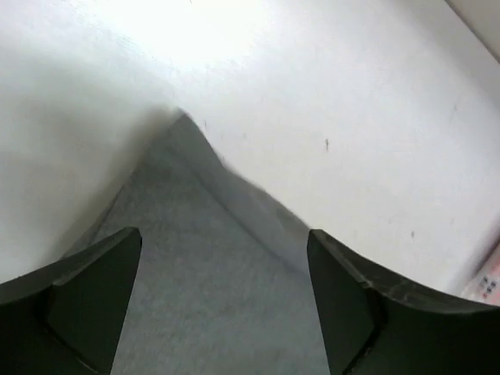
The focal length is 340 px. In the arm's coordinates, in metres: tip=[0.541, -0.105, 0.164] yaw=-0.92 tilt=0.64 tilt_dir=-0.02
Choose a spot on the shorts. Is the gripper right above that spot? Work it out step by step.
Shorts: pixel (206, 290)
Spot straight below the gripper: (153, 154)
Error right in the image ≈ 0.036 m
Error up in the image ≈ -0.139 m
Image right, in the arm's axes = (cos(yaw), sin(yaw)) = (cos(-0.92), sin(-0.92)) = (0.606, -0.796)
Image up, in the arm's axes = (-sin(yaw), cos(yaw)) = (0.796, 0.606)
Move = error right * image right + error up * image up = 0.036 * (0.606, -0.796) + (-0.139) * (0.796, 0.606) = (-0.089, -0.113) m
Target = tip + move = (0.541, -0.105) + (-0.089, -0.113) = (0.452, -0.218) m
Length of the move = sqrt((-0.089)^2 + (-0.113)^2) = 0.144 m
Lined up (within 0.02 m)? 0.144 >= 0.02, so no
